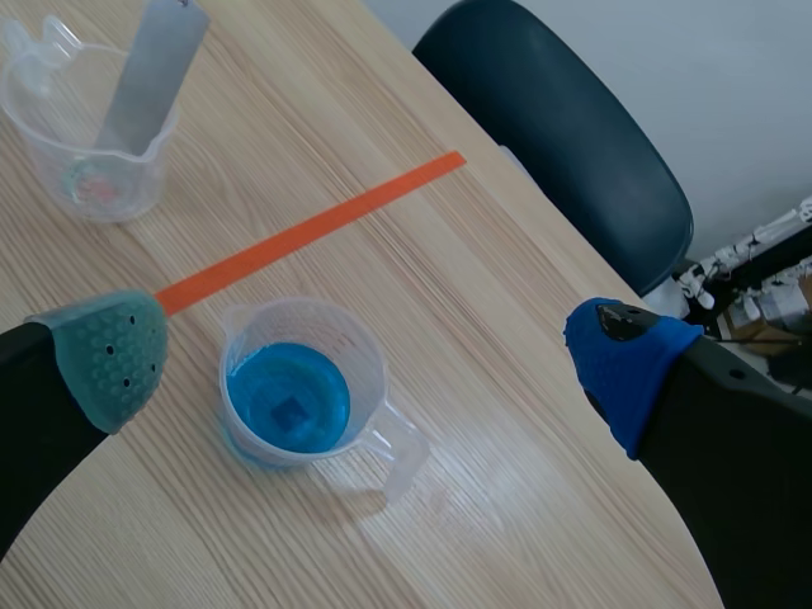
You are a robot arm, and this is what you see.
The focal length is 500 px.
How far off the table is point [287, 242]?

It's 0.0 cm up.

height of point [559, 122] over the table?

It's 3.2 cm up.

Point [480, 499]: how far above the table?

It's 0.0 cm up.

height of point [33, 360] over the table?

Its height is 25.4 cm.

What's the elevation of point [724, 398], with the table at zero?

Its height is 30.0 cm.

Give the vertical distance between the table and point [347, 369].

Its height is 4.6 cm.

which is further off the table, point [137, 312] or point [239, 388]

It's point [137, 312].

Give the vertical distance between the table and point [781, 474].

Its height is 30.4 cm.

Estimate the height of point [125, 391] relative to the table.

Its height is 23.8 cm.

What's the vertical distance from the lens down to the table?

It's 34.5 cm up.

